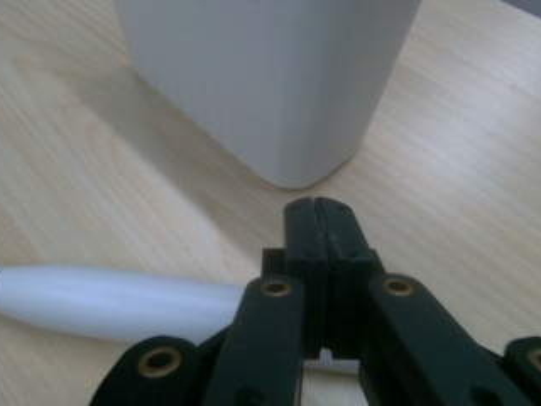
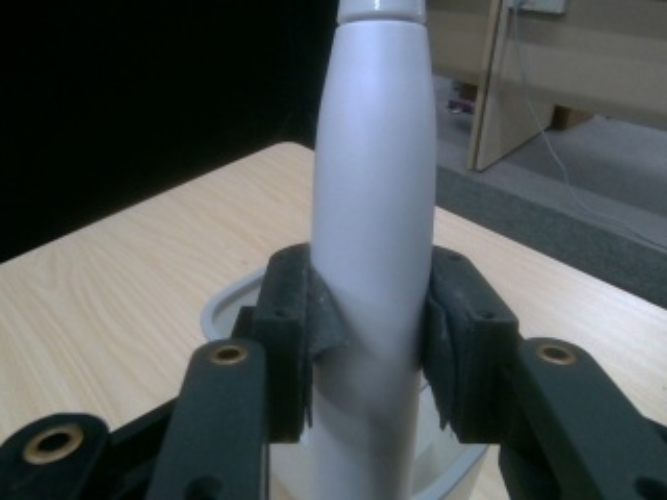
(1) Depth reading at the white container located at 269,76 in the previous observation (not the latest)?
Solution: 13.2 cm
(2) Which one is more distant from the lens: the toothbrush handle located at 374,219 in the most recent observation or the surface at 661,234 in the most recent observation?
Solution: The surface at 661,234 in the most recent observation
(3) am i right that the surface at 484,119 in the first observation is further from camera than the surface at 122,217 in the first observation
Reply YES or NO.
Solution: YES
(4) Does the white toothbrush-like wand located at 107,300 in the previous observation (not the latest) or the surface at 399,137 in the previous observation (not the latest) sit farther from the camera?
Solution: The surface at 399,137 in the previous observation (not the latest)
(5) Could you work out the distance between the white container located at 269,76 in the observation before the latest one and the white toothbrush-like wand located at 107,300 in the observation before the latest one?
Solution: 9.7 cm
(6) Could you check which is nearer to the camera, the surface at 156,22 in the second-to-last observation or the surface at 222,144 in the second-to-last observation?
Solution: The surface at 156,22 in the second-to-last observation
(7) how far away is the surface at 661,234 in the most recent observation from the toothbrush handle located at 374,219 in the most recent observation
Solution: 154.0 cm
